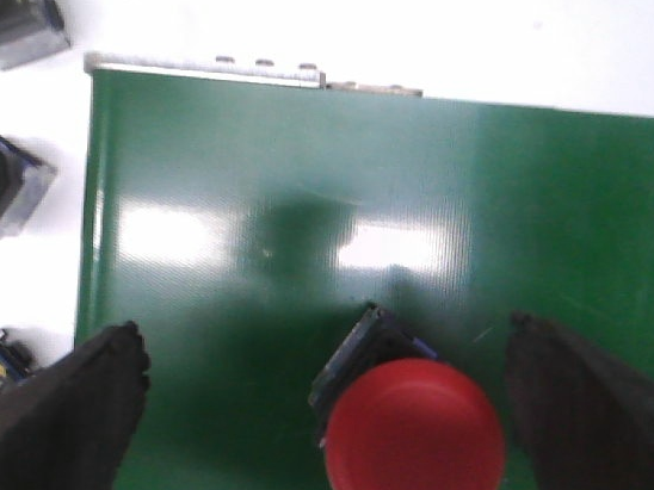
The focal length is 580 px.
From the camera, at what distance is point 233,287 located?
0.197 m

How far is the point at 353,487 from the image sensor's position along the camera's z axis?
119 millimetres

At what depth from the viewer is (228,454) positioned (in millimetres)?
198

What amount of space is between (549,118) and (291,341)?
0.376 ft

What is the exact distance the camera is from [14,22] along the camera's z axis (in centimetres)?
22.0

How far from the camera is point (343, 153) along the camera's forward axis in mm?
196

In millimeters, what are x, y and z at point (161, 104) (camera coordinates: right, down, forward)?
(-55, -46, 192)

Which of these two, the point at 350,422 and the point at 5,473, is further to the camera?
the point at 350,422

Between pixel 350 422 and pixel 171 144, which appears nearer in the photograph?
pixel 350 422

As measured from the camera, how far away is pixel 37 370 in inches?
10.02

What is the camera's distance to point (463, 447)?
11.9 cm

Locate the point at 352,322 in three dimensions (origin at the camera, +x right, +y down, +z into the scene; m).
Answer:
(0.009, 0.026, 0.199)

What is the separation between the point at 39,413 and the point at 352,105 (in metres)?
0.144

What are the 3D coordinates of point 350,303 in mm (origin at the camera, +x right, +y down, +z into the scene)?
(8, 20, 199)

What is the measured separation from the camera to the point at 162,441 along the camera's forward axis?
19.7 cm

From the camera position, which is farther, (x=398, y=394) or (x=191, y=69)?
(x=191, y=69)

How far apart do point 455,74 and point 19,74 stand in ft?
0.629

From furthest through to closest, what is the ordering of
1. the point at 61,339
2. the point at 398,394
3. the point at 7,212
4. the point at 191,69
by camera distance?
the point at 61,339 > the point at 7,212 > the point at 191,69 > the point at 398,394

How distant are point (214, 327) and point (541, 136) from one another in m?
0.127

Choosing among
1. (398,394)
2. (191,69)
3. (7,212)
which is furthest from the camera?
(7,212)

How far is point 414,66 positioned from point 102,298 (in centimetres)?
16.4

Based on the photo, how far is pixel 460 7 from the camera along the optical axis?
0.856 ft

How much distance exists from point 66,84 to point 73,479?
0.702 feet
